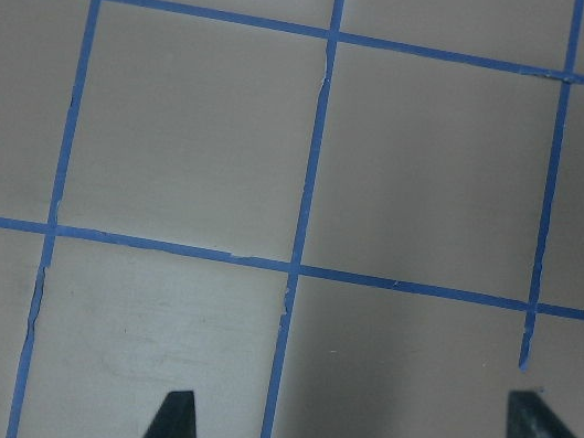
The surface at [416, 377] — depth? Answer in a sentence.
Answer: The photo places the surface at [416, 377] at a depth of 50 cm.
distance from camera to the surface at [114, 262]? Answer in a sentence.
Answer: From where the picture was taken, the surface at [114, 262] is about 51 cm away.
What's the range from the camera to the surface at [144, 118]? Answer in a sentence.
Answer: Relative to the camera, the surface at [144, 118] sits at a depth of 52 cm.
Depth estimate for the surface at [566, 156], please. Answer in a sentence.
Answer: Seen from the camera, the surface at [566, 156] lies at a depth of 51 cm.
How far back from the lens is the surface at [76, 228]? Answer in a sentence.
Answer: From the lens, the surface at [76, 228] is about 51 cm away.
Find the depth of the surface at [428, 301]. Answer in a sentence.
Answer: The z-distance from the camera to the surface at [428, 301] is 51 cm.
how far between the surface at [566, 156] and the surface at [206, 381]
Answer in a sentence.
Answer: The surface at [566, 156] and the surface at [206, 381] are 43 cm apart.
